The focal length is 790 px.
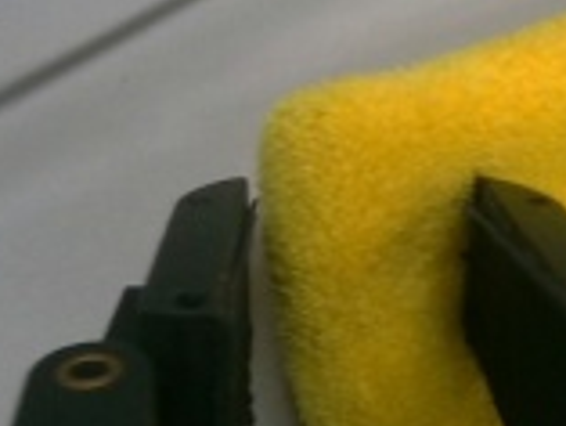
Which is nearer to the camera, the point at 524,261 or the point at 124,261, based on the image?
the point at 524,261

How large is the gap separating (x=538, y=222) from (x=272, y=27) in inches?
2.80

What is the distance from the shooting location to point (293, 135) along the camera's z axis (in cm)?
9.4

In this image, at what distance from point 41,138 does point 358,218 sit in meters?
0.058

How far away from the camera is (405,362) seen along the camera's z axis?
0.315 ft

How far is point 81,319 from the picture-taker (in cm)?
11.5

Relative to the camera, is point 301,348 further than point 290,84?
No

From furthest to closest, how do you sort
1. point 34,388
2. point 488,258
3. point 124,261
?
point 124,261, point 488,258, point 34,388

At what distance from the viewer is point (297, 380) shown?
3.81 inches

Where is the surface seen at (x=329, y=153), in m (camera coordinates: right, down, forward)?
(0.006, -0.007, 0.094)

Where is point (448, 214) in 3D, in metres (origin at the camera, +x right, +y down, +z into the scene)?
(0.021, 0.000, 0.099)

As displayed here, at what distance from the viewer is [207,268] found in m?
0.078

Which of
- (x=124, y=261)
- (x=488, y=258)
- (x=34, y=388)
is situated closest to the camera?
(x=34, y=388)

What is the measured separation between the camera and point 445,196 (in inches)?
3.90

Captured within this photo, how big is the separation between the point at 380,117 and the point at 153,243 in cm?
4.5

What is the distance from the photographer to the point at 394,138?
96 mm

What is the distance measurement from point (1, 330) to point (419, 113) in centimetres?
6.6

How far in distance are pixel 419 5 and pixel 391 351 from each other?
0.079 metres

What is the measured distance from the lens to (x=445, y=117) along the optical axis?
0.098 meters

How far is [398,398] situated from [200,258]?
3.2cm

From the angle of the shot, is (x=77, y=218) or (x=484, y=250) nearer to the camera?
(x=484, y=250)

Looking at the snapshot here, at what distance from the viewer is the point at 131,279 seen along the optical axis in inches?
4.68

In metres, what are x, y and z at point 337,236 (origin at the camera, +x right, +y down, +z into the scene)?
(0.007, 0.003, 0.095)
